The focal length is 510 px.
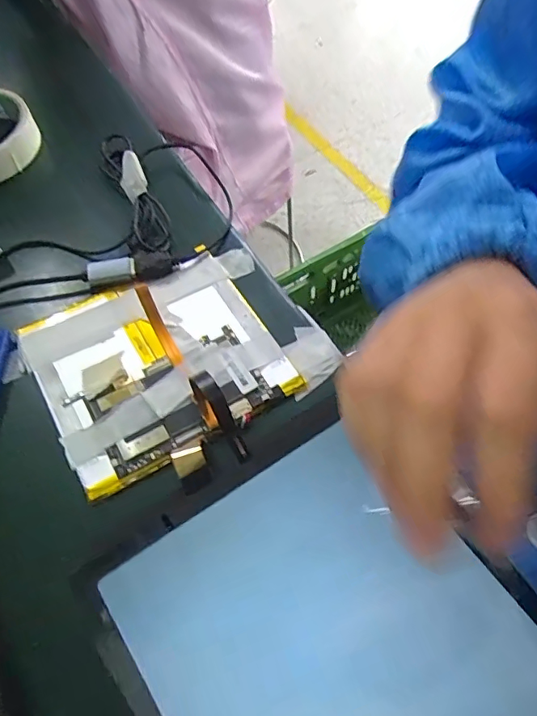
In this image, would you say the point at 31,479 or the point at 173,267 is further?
the point at 173,267

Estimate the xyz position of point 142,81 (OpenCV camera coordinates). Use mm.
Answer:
(-152, -330, 648)

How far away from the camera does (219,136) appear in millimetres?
769

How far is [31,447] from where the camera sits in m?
0.267

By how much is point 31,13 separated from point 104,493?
1.712ft

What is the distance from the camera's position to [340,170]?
1490 millimetres

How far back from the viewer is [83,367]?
29.7 centimetres

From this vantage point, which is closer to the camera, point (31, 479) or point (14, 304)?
point (31, 479)

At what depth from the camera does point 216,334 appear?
11.93 inches

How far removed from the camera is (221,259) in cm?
33.8

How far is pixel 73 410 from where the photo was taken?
0.280 meters

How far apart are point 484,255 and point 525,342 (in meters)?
0.081

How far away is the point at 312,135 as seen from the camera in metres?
1.557

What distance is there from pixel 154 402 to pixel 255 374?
0.057 meters

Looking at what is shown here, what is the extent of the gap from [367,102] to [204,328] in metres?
1.574

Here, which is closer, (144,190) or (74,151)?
(144,190)

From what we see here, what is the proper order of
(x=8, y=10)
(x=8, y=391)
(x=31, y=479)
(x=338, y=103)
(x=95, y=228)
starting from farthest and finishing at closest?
(x=338, y=103), (x=8, y=10), (x=95, y=228), (x=8, y=391), (x=31, y=479)

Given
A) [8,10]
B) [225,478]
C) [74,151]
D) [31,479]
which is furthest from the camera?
[8,10]

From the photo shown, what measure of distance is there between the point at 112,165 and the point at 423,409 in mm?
322

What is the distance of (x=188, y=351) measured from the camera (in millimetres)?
296

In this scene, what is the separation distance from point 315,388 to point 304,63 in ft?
5.821

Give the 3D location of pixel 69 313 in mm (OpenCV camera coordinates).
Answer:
(-124, -26, 322)

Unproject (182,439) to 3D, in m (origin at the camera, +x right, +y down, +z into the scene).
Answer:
(-0.046, 0.044, 0.266)
